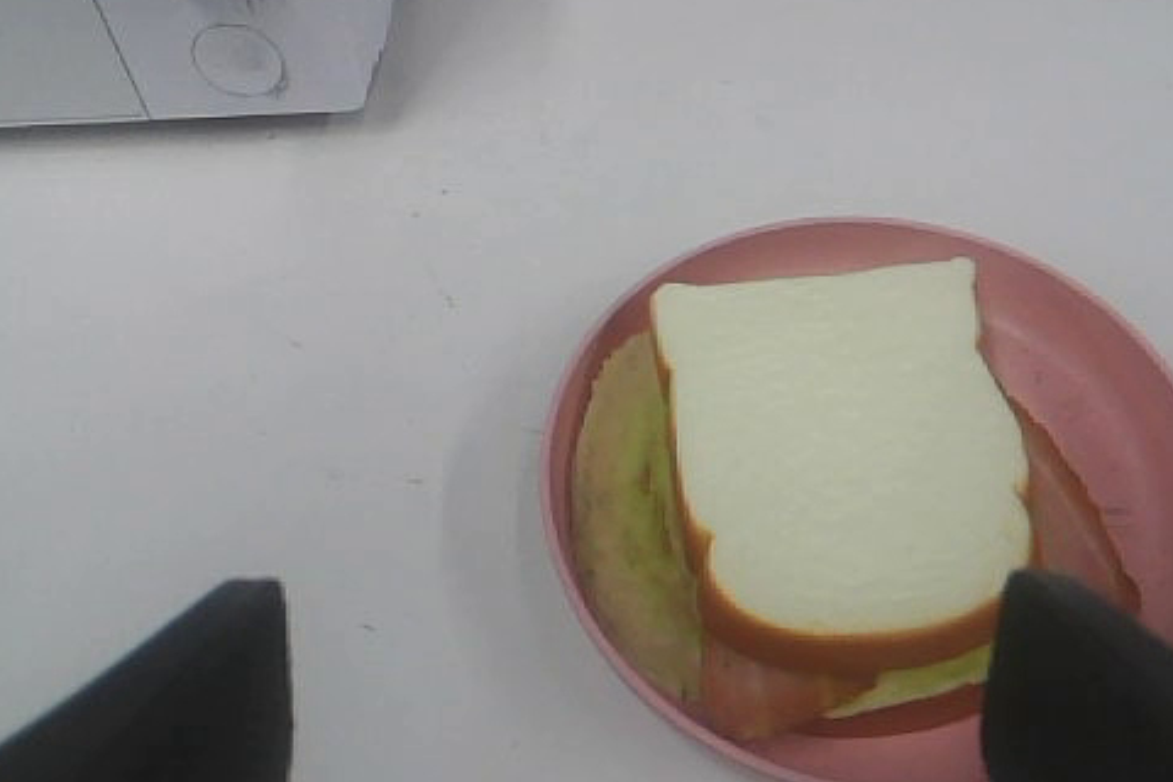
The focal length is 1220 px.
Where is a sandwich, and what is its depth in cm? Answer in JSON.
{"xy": [814, 489], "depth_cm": 35.1}
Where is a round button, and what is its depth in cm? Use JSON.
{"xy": [238, 62], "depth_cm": 49.8}
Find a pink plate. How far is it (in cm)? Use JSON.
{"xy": [1064, 355], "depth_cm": 42.6}
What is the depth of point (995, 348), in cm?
43.6
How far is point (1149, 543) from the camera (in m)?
0.389
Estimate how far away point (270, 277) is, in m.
0.487
